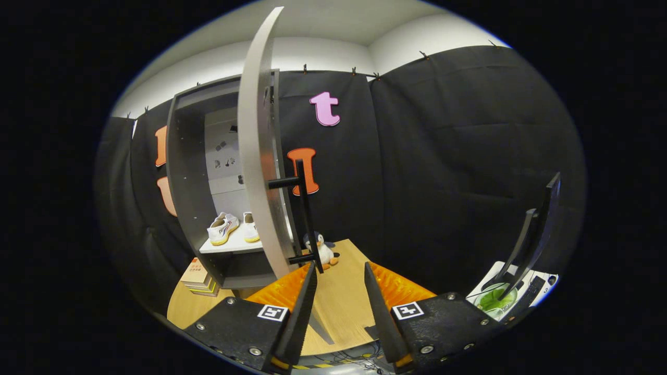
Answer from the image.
camera range to the wooden tabletop at (x=338, y=302): 51.7 cm
the surface at (x=294, y=145) depth from viewpoint: 99.3 cm
the surface at (x=223, y=154) camera distance: 61.7 cm
